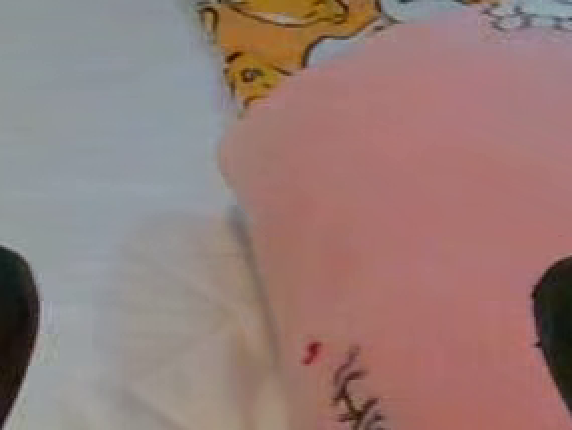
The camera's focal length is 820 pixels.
pixel (540, 111) camera range (centimetres) = 29.6
3D distance between pixel (171, 85) and pixel (540, 111) (centimetres) = 44.4
pixel (412, 400) distance to camera (centimetres) = 22.5
pixel (215, 89) depth from viewpoint (centimetres) = 69.0
pixel (279, 107) observed depth (centimetres) = 39.4
pixel (129, 370) camera distance (centimetres) = 39.1
pixel (279, 107) / pixel (412, 400) distance (centimetres) = 20.1
